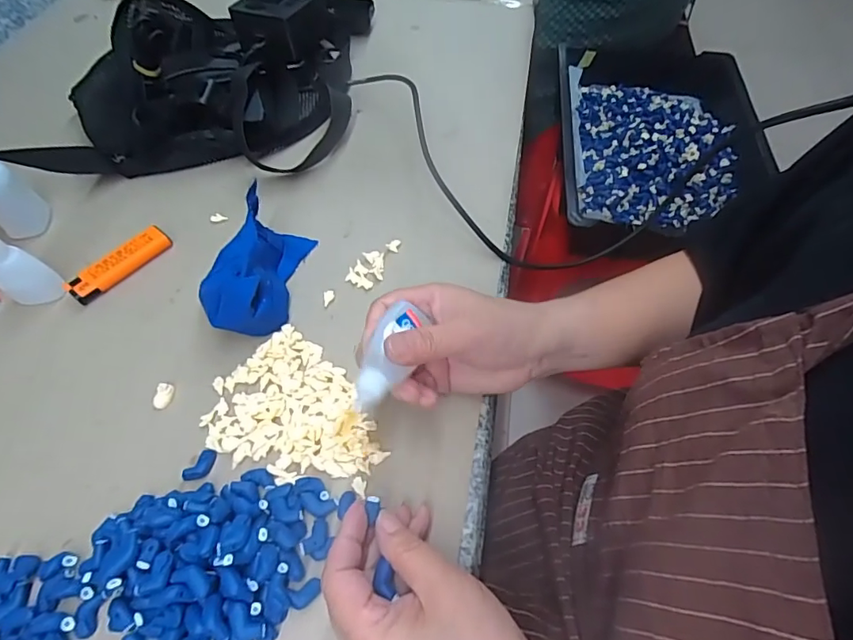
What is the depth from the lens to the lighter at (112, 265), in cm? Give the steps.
Opposite edges: (72, 296), (165, 234)
Real span across the view ≈ 9.0 cm
Apparent span = √((165 − 72)² + (296 − 234)²) = 112 px
Focal length ≈ 490 px
Distance = focal length × real span ÷ apparent span = 490 × 9.0 ÷ 112 = 39.4 cm
